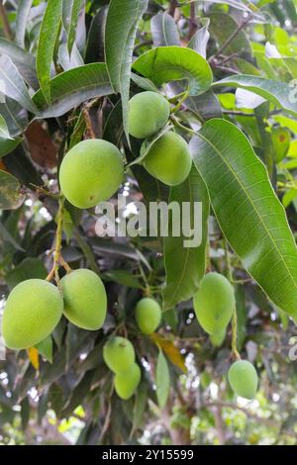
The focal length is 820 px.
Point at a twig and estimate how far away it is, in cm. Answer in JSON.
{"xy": [232, 37], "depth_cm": 124.8}
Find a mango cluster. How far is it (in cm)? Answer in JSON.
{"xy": [164, 146], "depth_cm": 88.8}
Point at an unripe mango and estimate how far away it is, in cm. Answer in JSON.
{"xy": [91, 172], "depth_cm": 86.0}
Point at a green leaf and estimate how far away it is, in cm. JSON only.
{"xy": [175, 248], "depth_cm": 103.0}
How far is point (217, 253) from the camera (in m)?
1.520
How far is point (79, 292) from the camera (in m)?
0.922
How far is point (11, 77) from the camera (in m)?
0.955
